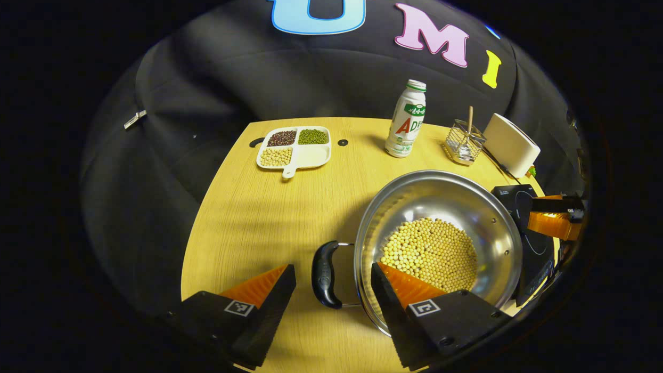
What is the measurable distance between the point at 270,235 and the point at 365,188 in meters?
0.178

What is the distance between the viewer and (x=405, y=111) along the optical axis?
0.903ft

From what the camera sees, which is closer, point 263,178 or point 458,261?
point 458,261

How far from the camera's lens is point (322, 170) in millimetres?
321

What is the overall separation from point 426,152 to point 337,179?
26.7cm

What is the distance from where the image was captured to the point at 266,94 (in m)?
0.419

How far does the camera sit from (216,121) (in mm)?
431

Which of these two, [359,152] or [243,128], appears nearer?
[359,152]

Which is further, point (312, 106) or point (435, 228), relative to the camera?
point (312, 106)

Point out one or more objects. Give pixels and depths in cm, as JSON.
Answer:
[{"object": "light wooden table", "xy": [248, 208], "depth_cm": 24.8}]

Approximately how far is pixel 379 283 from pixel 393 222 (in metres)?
0.135

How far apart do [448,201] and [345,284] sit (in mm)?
216

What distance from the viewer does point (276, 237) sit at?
0.217 meters

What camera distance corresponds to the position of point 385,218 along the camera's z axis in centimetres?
22.2

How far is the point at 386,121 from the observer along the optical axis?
19.89 inches

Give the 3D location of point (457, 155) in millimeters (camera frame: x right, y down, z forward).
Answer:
(328, -93, 349)

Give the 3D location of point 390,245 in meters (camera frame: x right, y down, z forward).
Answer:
(0.082, 0.094, 0.217)

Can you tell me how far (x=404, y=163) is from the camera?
352 millimetres
